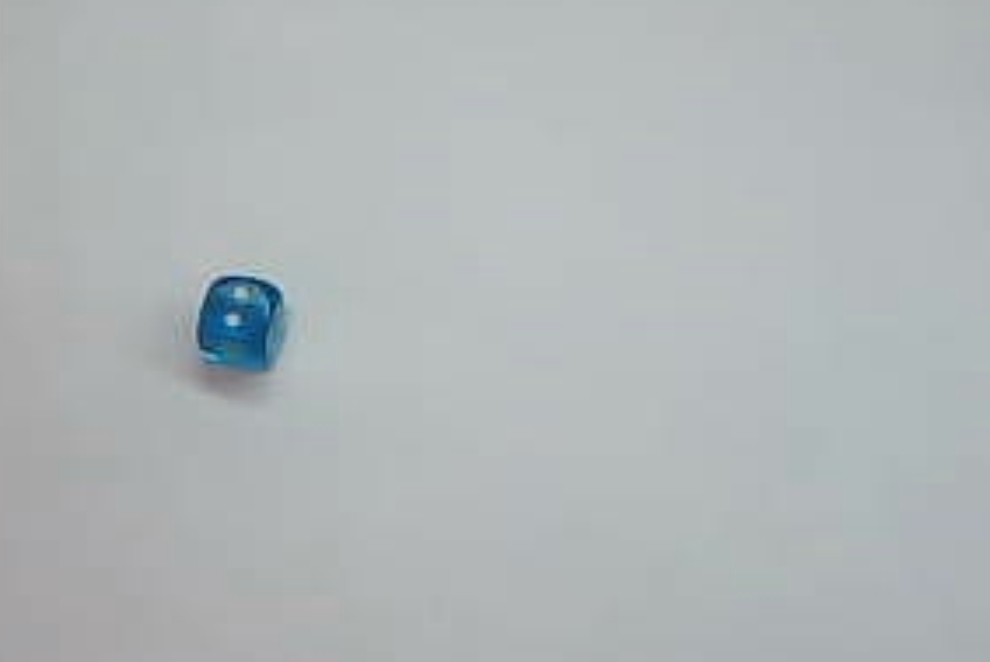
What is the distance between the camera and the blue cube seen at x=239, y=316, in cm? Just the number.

25.1

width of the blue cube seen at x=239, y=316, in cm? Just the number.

1.4

